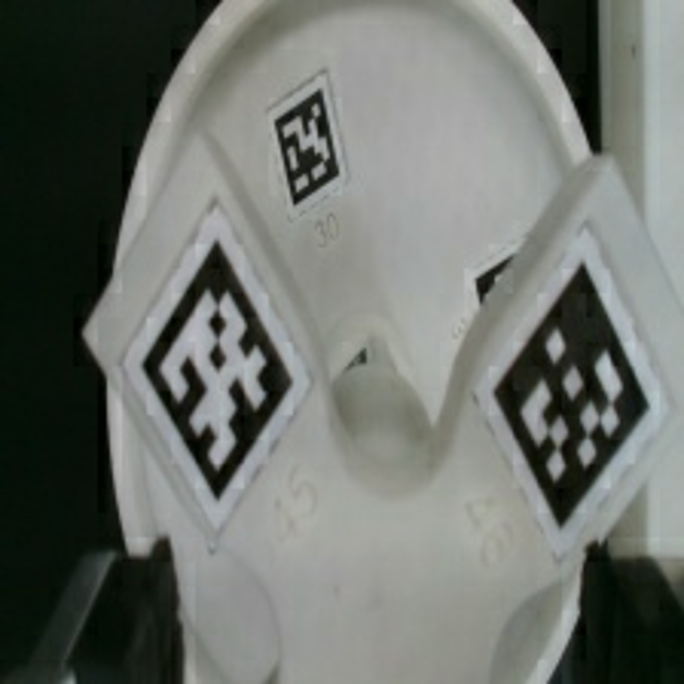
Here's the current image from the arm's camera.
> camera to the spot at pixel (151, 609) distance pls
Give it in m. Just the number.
0.070
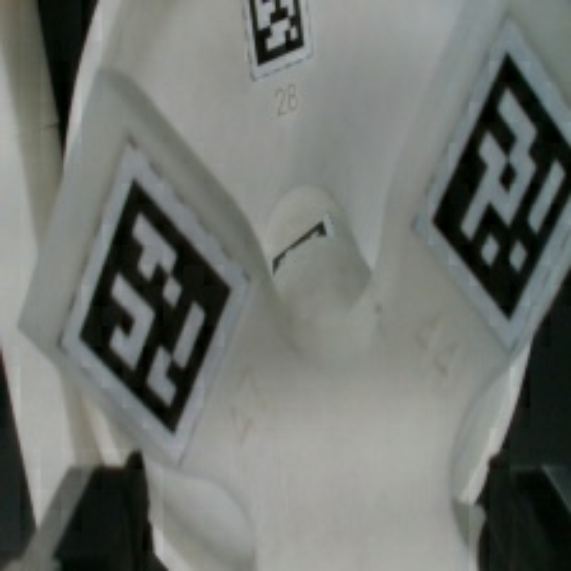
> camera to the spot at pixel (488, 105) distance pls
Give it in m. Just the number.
0.070
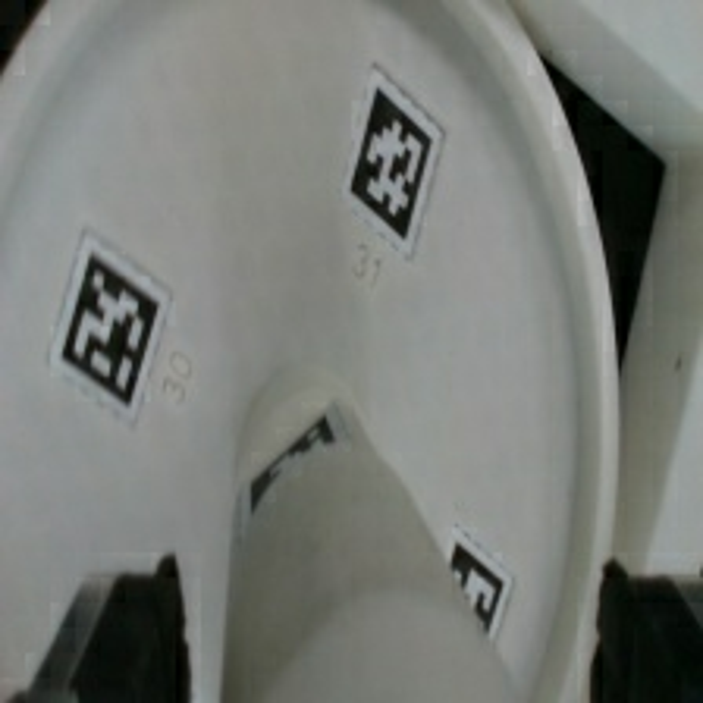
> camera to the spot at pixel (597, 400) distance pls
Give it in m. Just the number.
0.166
